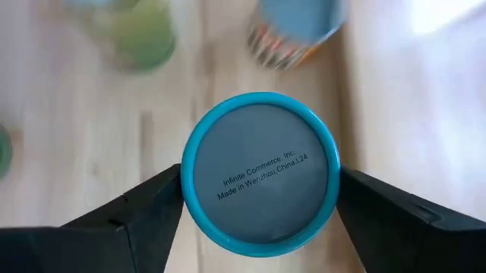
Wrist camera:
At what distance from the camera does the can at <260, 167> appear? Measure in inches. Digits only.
3.7
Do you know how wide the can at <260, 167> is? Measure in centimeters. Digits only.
5.9
